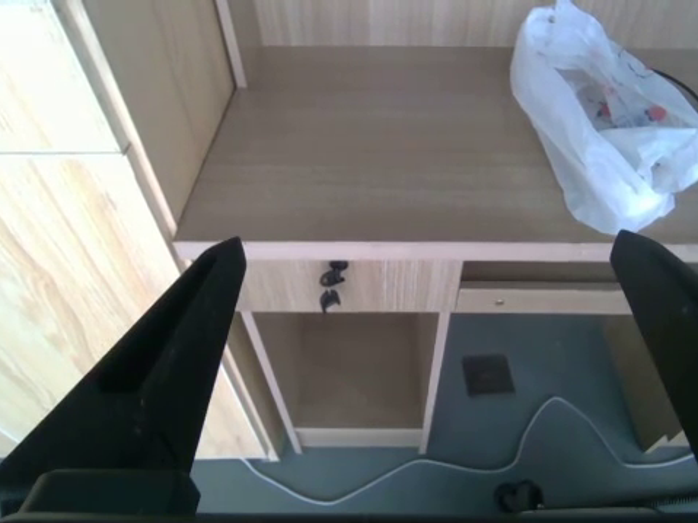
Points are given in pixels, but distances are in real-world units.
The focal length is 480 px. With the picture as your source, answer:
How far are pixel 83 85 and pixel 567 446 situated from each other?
1103mm

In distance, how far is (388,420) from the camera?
0.982 metres

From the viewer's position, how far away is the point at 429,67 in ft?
2.506

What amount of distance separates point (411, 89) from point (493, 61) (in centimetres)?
16.2

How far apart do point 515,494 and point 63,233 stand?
946 millimetres

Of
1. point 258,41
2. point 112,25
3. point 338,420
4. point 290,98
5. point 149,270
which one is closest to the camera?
point 112,25

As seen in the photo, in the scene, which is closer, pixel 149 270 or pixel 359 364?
pixel 149 270

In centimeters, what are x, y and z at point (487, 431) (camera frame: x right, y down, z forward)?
(31.8, 39.2, 106.2)

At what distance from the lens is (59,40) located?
0.374 metres

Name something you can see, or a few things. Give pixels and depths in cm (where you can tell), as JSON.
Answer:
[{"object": "counter", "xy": [369, 146], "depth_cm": 63.2}, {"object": "bag", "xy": [601, 118]}]

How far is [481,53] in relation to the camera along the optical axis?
0.791 m

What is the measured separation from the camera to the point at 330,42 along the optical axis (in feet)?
2.687

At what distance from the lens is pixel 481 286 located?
59.1cm

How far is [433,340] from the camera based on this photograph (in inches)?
28.52

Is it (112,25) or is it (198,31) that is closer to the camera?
(112,25)

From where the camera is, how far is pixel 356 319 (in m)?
1.128

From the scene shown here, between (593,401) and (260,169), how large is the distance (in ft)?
3.154

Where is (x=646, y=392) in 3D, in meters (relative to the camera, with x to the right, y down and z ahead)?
(0.667, 0.295, 1.016)
